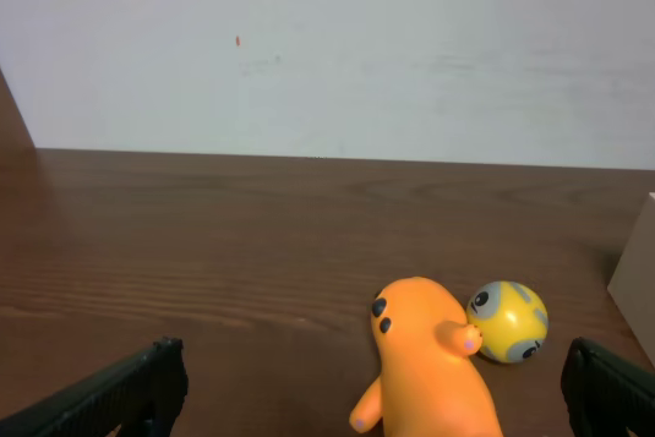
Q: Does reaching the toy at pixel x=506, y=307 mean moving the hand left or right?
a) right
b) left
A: a
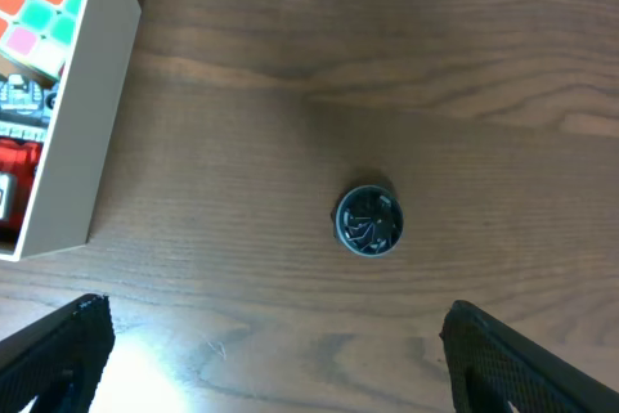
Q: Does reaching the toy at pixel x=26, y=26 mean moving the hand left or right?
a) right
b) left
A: b
